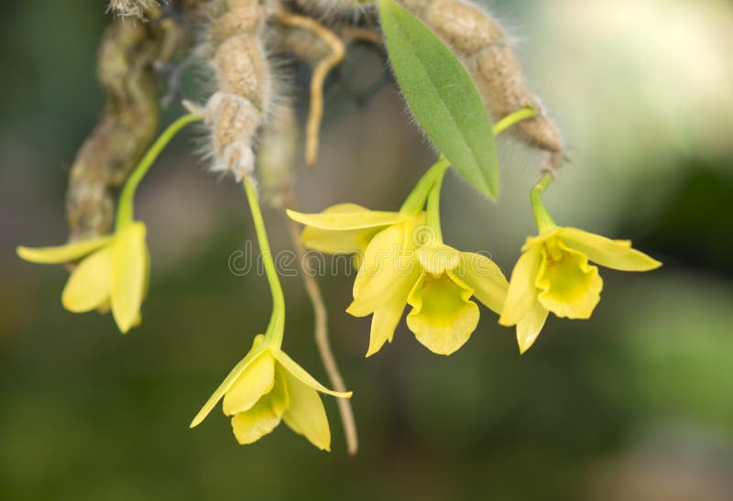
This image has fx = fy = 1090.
In this image, the depth of the flower stem @ (269, 268) is roughly 271 millimetres.
The distance from the camera to the pale yellow petal @ (347, 219) is 267 millimetres.
The yellow orchid flower @ (111, 254) is at a depth of 311 millimetres.
From the viewpoint of this photo, the thin aerial root @ (323, 336) is 319 millimetres away.
The spot at pixel (300, 17) appears at a camera distance of 331 millimetres.
Relative to the camera, the spot at pixel (240, 401) sits at a depth of 267 millimetres.
The segment joining the pale yellow petal @ (347, 219) and the yellow orchid flower @ (111, 254) has a length of 81 millimetres.
Of the spot at pixel (99, 229) and the spot at pixel (385, 227), the one nearer the lens is the spot at pixel (385, 227).
